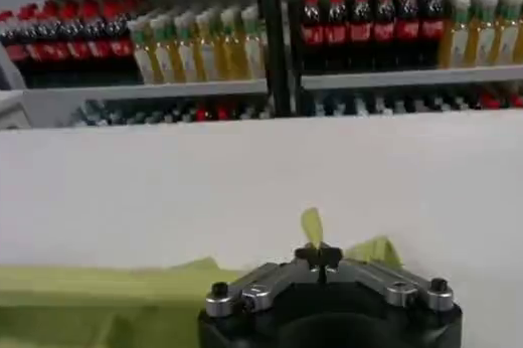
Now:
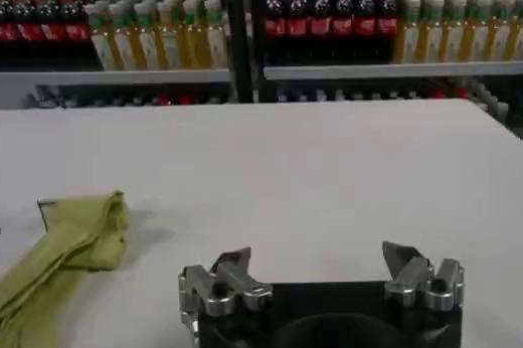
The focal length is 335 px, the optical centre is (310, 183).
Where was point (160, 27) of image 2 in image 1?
[198, 40]
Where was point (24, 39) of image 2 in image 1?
[73, 57]
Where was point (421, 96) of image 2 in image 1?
[470, 102]
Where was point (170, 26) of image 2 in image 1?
[208, 38]
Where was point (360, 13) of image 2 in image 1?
[403, 16]
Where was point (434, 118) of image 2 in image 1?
[496, 132]
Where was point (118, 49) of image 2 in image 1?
[158, 63]
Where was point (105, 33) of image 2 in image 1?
[146, 48]
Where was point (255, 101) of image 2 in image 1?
[293, 110]
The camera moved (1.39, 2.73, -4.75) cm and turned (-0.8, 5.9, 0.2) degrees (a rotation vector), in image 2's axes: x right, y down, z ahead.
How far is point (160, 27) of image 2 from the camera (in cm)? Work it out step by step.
Same point in image 1: (198, 40)
Lens distortion: small
Without the rotation = (198, 40) rotated by (0.8, -5.9, -0.2) degrees = (157, 29)
Shift in x = 157 - 160 = -3 px, too small to triangulate
Depth by eye ≈ 104.4 cm
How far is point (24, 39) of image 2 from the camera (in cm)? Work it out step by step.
Same point in image 1: (73, 57)
Lens distortion: small
Without the rotation = (73, 57) rotated by (0.8, -5.9, -0.2) degrees = (15, 42)
Shift in x = 15 - 24 = -9 px, too small to triangulate
Depth by eye ≈ 104.0 cm
